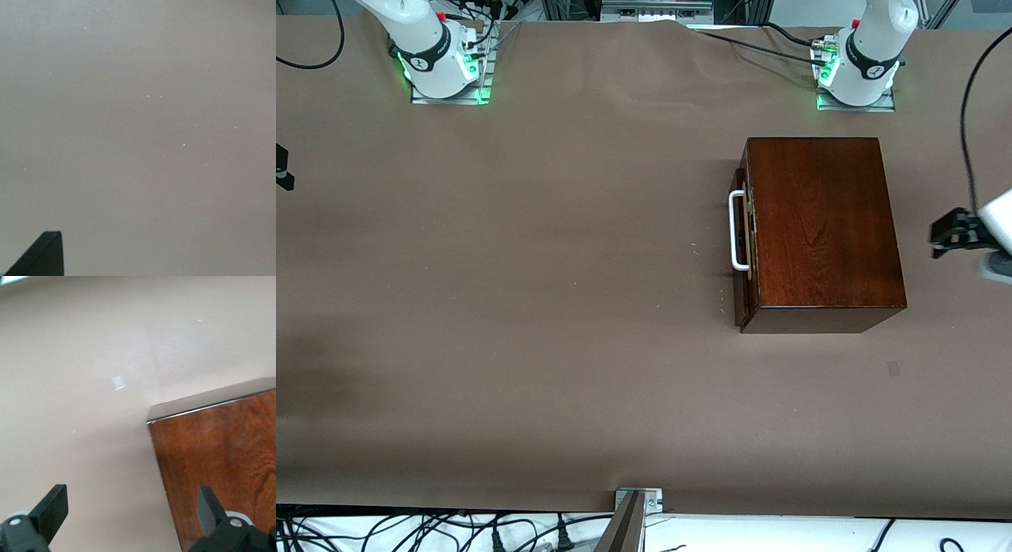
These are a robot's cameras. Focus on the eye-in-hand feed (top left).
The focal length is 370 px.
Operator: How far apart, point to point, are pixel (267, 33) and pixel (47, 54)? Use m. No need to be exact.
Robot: Close to 0.36 meters.
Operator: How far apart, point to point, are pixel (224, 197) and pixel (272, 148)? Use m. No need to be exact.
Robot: Close to 0.11 meters.
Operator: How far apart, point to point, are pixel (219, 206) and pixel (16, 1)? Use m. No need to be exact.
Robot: Close to 0.47 meters.
